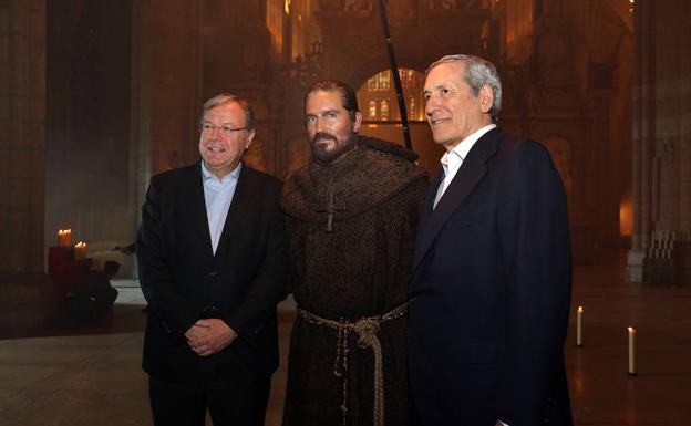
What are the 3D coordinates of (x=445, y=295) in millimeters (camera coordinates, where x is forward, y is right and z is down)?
(2346, 323, 268)

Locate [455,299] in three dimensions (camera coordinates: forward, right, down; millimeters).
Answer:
(2322, 352, 276)

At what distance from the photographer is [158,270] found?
3.04 metres

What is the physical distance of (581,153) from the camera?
65.6 feet

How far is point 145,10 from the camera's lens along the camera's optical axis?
1445cm

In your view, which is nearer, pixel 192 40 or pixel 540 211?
pixel 540 211

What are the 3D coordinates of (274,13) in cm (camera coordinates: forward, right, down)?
(2959, -290, -811)

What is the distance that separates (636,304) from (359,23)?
649 inches

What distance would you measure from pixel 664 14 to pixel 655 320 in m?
8.55

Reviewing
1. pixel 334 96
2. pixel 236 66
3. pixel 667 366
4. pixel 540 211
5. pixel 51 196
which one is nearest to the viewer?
pixel 540 211

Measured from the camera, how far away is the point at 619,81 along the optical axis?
3175 cm

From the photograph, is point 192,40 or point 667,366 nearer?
point 667,366

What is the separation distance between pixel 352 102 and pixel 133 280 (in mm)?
12224

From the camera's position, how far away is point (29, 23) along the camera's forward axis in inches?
331

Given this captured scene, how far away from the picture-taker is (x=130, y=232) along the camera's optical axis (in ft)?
47.3

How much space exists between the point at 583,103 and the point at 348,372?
19.1 meters

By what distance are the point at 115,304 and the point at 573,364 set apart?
6791 millimetres

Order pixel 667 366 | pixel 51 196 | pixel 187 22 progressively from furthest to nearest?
pixel 187 22 > pixel 51 196 > pixel 667 366

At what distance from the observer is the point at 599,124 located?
25.3 meters

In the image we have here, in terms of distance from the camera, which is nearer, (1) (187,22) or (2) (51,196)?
(2) (51,196)

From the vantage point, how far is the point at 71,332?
8102 millimetres

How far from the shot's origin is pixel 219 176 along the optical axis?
319 centimetres

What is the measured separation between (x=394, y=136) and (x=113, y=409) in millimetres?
23847
